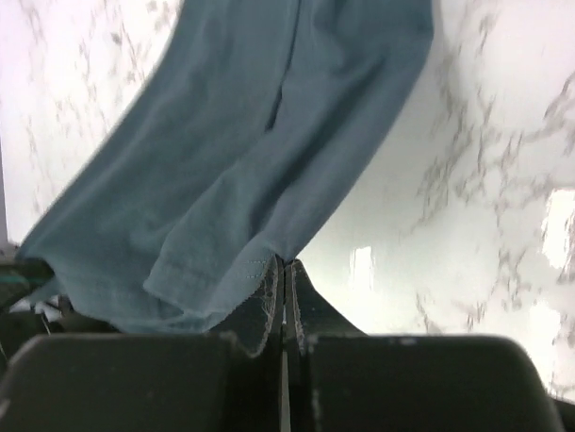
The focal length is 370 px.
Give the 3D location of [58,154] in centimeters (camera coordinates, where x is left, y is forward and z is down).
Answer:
(31.4, 50.5, -8.5)

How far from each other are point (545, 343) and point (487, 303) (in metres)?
0.043

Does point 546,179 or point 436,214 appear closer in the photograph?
point 546,179

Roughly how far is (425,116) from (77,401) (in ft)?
0.926

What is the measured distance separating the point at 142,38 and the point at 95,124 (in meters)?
0.128

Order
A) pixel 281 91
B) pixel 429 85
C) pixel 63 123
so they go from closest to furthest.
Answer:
pixel 429 85 → pixel 281 91 → pixel 63 123

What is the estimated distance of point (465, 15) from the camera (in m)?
0.251

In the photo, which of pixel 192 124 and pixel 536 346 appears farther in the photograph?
pixel 192 124

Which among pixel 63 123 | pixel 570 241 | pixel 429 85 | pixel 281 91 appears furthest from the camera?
pixel 63 123

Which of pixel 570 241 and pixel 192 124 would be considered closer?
pixel 570 241

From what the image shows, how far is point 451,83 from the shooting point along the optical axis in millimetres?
259

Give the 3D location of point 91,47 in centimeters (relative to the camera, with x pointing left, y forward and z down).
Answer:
(23.8, 44.6, -20.5)

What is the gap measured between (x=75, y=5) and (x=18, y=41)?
140 millimetres

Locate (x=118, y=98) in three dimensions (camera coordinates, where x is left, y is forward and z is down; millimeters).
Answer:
(199, 433, -138)

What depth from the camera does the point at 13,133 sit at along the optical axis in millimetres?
556

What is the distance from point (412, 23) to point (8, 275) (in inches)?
12.19

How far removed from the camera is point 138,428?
29 mm

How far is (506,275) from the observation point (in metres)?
0.256

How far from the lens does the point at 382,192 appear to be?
11.54 inches

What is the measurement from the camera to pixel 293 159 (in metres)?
0.275

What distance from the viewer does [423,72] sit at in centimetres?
26.8

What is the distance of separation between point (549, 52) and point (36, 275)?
0.348 m

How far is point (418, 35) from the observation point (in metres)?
0.261
